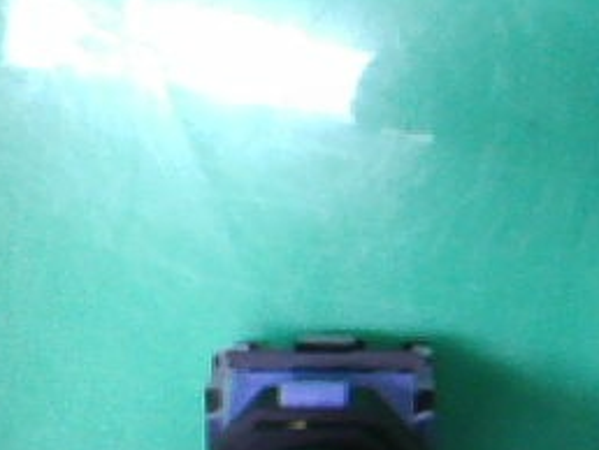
If I'm looking through this camera, how far away is the spot at (x=405, y=156)?
(a) 17.3 centimeters
(b) 36.3 centimeters
a
If you measured straight from the spot at (x=45, y=376) to the spot at (x=405, y=156) with a ruler, what would you get?
(a) 6.7 centimeters
(b) 10.5 centimeters
a
What's the camera's distance to the spot at (x=551, y=168)?
(a) 17.1 centimeters
(b) 24.2 centimeters
a
depth of the spot at (x=154, y=156)
(a) 17.8 centimeters
(b) 74.7 centimeters
(c) 36.5 centimeters
(d) 8.7 centimeters
a
